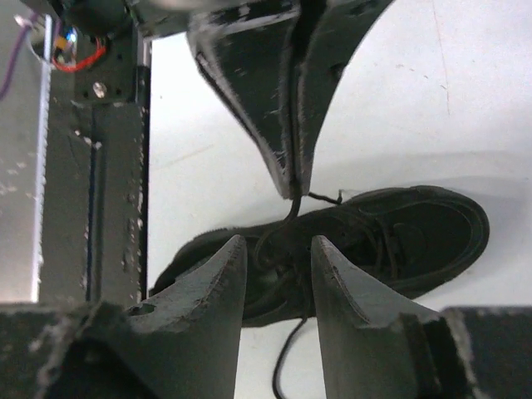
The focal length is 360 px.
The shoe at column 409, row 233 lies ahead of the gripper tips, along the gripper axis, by 7.2 centimeters.
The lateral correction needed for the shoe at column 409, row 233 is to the right.
